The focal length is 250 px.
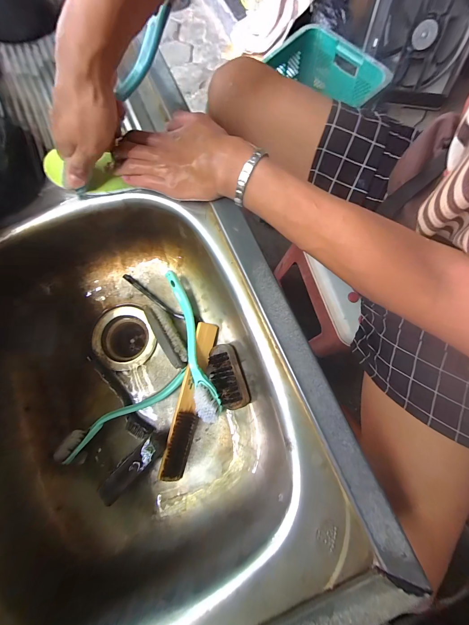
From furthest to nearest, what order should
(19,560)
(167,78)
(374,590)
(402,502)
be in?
(167,78) > (402,502) > (19,560) > (374,590)

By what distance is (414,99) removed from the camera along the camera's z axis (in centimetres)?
106.7

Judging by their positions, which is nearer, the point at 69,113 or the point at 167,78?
the point at 69,113

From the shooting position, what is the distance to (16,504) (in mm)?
316

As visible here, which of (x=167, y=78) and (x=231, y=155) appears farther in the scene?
(x=167, y=78)

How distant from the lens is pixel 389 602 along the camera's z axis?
0.230 meters

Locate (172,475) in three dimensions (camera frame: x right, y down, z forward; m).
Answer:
(-0.087, 0.230, 0.358)

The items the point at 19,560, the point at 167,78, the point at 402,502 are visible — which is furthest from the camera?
the point at 167,78

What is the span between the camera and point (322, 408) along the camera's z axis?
266 mm

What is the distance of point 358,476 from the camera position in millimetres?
252

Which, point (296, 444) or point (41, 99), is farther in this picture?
point (41, 99)

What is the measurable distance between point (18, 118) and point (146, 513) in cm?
60.3

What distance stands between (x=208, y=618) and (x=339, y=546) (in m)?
0.140

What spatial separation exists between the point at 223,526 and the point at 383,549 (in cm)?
17.9

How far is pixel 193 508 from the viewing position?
35.2 cm

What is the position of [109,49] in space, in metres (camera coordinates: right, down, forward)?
(-0.109, -0.228, 0.219)

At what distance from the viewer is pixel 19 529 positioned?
0.991ft

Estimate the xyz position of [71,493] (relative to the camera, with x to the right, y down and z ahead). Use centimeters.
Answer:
(-22.6, 25.0, 34.9)

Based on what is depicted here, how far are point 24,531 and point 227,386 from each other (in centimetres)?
29.4

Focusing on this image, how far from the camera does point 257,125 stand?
1.238ft

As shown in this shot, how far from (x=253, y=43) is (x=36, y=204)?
1267 mm

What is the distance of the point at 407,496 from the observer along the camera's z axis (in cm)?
33.9

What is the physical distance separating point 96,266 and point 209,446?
34.6 cm
